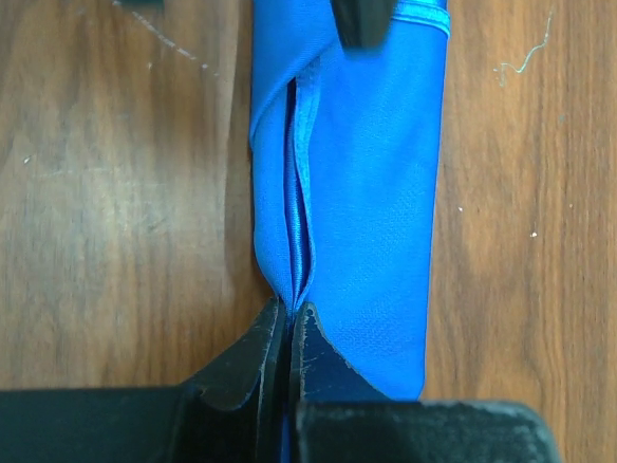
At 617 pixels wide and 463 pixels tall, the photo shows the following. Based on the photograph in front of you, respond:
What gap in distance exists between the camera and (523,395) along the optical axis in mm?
203

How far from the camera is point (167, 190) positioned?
15.7cm

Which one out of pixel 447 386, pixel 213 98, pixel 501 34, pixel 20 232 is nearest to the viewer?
pixel 20 232

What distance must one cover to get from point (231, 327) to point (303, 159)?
7.1 centimetres

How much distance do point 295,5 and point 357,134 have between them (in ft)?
0.17

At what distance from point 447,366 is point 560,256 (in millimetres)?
88

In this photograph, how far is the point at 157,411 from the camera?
0.106 ft

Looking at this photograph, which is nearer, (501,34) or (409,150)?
(409,150)

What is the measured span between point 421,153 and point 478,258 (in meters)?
0.06

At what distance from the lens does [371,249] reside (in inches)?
6.46

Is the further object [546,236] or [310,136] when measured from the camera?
[546,236]

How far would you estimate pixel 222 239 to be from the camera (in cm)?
16.2

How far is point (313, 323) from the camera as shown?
0.12m

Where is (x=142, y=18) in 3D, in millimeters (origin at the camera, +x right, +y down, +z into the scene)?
(-63, -81, 158)

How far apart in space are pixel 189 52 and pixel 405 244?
4.52 inches

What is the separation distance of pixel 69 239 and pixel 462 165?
0.17m

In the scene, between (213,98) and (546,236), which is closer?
(213,98)

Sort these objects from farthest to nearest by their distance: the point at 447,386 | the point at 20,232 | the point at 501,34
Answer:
the point at 501,34 > the point at 447,386 > the point at 20,232

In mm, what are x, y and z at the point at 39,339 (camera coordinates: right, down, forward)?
(-93, 38, 142)

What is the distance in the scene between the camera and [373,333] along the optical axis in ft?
0.54

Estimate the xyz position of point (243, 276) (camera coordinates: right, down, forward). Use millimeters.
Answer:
(-26, 18, 164)

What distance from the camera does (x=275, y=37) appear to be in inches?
6.01

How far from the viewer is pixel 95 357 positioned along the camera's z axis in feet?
0.48
